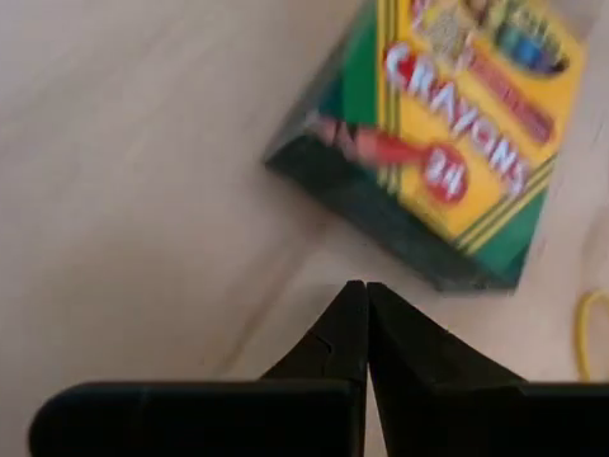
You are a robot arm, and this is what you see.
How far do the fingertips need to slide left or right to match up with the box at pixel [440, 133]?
1.7 cm right
